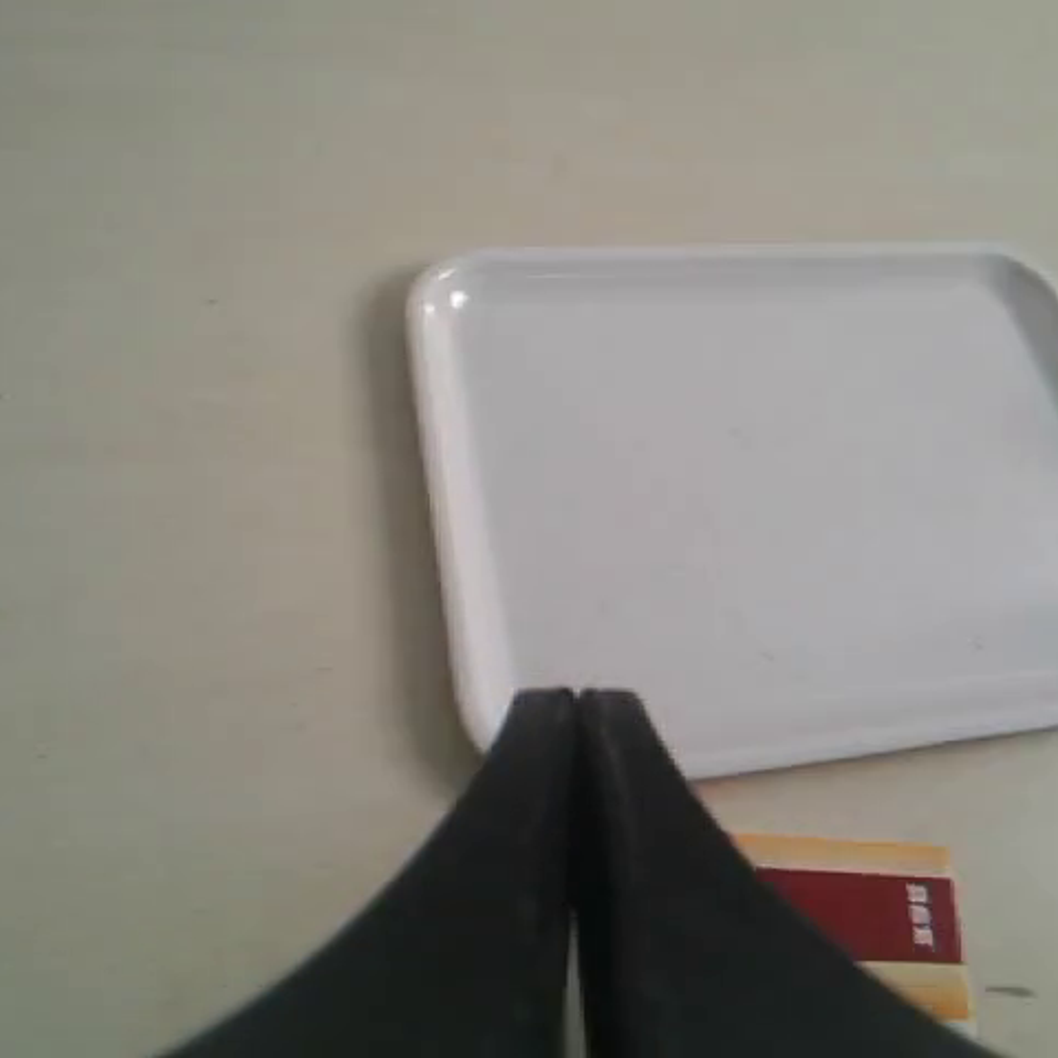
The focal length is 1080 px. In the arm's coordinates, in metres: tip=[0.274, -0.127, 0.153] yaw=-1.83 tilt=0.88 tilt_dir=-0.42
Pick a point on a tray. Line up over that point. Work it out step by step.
Tray: pixel (832, 501)
Spot straight below the gripper: (445, 947)
Offset right in the picture ≈ 0.122 m
Offset up in the picture ≈ 0.142 m
Picture right, in the arm's axes = (cos(yaw), sin(yaw)) = (cos(-1.83), sin(-1.83)) = (-0.256, -0.967)
Picture up, in the arm's axes = (-sin(yaw), cos(yaw)) = (0.967, -0.256)
Move = offset right * picture right + offset up * picture up = 0.122 * (-0.256, -0.967) + 0.142 * (0.967, -0.256) = (0.106, -0.154) m
New position = tip + move = (0.274, -0.127) + (0.106, -0.154) = (0.380, -0.281) m
Length of the move = sqrt(0.106^2 + (-0.154)^2) = 0.187 m
Already lined up (within 0.02 m)? 0.187 >= 0.02, so no
